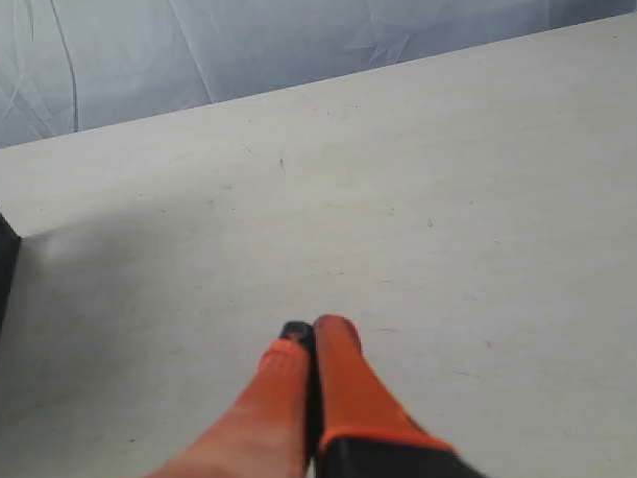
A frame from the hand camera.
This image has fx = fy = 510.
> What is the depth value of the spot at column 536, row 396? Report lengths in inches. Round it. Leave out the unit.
11
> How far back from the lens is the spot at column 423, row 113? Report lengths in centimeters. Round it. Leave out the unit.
55
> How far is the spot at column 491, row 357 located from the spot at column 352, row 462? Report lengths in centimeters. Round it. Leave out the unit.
27
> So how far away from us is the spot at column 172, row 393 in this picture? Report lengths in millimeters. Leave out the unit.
340
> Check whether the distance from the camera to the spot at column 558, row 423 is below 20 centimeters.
No
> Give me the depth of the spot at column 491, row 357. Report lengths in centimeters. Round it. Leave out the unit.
31
